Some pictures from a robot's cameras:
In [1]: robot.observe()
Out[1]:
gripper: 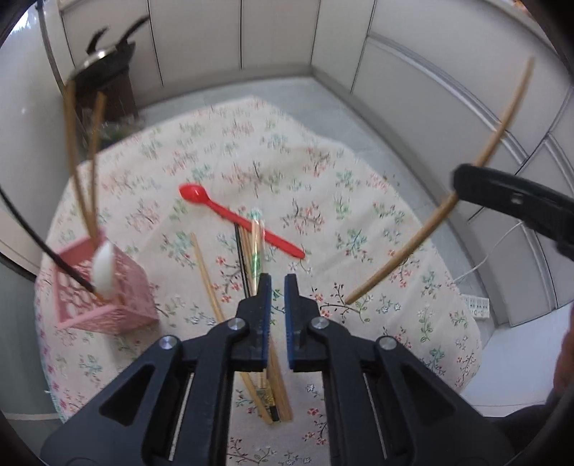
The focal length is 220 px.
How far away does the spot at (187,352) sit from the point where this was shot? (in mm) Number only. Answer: 68
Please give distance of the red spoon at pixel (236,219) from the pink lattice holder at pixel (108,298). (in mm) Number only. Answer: 178
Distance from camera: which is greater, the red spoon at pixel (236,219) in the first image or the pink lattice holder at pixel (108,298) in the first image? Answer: red spoon
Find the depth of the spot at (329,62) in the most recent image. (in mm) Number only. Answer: 867
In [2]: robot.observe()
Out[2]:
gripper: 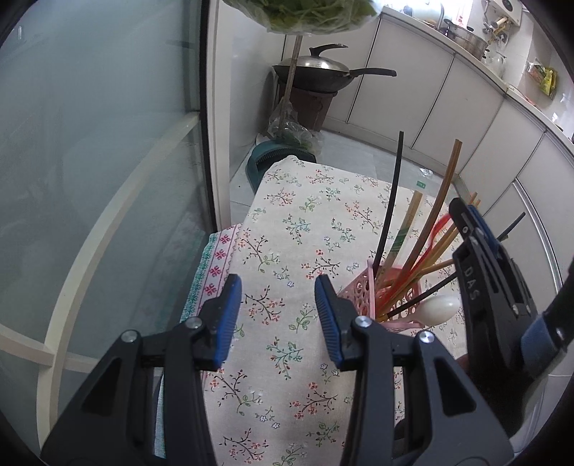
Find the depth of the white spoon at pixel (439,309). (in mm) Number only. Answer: 174
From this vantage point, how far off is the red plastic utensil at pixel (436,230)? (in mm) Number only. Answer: 176
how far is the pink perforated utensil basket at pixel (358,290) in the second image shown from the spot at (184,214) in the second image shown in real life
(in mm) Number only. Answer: 244
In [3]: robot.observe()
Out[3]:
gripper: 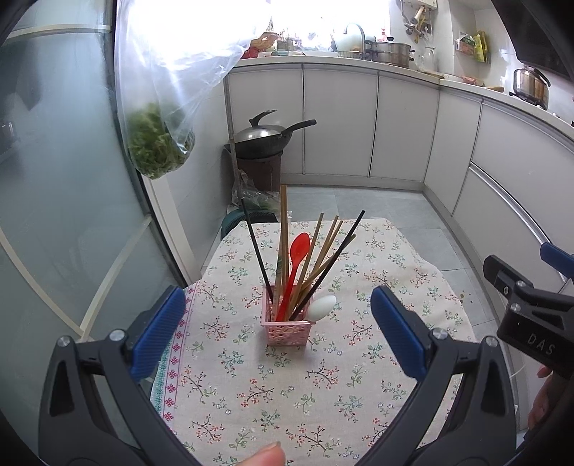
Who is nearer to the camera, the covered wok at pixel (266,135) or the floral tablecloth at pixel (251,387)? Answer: floral tablecloth
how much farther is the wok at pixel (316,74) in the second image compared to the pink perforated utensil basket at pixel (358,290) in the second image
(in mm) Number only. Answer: 393
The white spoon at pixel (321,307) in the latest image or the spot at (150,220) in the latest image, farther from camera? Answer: spot at (150,220) in the latest image
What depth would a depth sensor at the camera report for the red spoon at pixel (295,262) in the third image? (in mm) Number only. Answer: 312
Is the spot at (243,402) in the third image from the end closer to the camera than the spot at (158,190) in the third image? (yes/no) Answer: Yes.
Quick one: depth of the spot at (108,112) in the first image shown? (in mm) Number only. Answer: 571
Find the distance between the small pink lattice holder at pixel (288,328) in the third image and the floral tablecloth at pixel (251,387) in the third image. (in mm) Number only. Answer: 127
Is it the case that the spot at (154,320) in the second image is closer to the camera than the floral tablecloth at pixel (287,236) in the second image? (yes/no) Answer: Yes.
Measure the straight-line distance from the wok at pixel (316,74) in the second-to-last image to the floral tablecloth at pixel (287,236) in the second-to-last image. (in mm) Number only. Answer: 622
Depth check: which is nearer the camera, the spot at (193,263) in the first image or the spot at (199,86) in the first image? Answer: spot at (193,263) in the first image
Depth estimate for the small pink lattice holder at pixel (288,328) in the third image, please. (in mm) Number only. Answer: 302
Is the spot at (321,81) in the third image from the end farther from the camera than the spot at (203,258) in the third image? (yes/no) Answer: Yes.
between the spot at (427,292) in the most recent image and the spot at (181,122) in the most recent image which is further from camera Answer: spot at (427,292) in the most recent image
